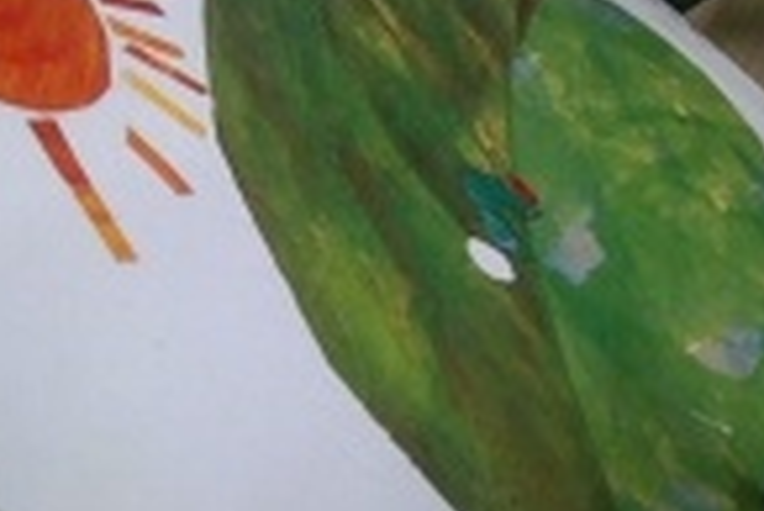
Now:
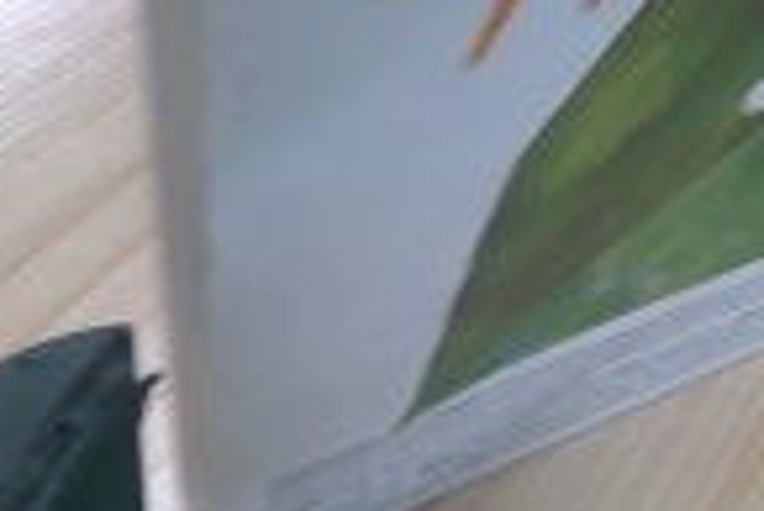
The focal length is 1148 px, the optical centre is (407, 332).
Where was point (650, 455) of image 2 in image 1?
out of view
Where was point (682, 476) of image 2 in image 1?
out of view
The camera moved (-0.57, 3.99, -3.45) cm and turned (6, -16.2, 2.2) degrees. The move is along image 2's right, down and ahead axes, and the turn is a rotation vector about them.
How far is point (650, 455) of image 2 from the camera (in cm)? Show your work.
Match in image 1: out of view, so can't triangulate
Depth ≈ 16.6 cm
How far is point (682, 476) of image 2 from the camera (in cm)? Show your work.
Match in image 1: out of view, so can't triangulate
Depth ≈ 16.5 cm
